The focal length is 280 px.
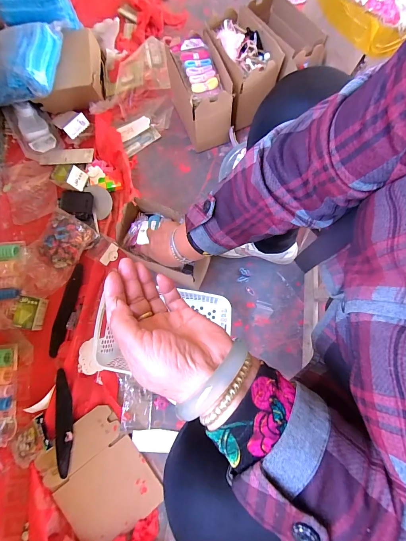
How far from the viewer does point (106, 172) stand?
77.8 cm

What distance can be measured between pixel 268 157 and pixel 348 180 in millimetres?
86

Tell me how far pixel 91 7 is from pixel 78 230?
0.791 meters

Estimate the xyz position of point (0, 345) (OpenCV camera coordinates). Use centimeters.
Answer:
(-51.4, 19.0, 70.2)

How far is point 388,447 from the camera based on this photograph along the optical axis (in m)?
0.183

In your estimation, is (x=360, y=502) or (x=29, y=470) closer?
(x=360, y=502)

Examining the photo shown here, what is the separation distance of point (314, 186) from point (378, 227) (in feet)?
0.225

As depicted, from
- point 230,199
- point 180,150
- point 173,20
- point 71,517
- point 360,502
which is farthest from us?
point 173,20

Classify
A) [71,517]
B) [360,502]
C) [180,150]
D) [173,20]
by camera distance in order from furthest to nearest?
1. [173,20]
2. [180,150]
3. [71,517]
4. [360,502]

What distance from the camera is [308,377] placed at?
0.348 meters

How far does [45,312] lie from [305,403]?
2.275 ft

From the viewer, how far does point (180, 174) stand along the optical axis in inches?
31.61

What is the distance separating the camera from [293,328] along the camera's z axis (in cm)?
71.3

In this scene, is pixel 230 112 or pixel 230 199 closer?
pixel 230 199

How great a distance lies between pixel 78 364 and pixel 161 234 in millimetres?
419

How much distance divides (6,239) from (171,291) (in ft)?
2.364

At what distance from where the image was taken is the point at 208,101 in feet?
2.152

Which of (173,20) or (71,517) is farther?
(173,20)

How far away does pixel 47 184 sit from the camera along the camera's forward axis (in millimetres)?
784

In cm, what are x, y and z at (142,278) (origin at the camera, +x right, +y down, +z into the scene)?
(-5.9, 0.8, 26.8)

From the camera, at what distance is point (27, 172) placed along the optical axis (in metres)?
0.810

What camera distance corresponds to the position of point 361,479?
18.8 cm

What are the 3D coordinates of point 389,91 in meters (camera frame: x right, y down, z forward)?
(0.124, -0.119, 0.184)
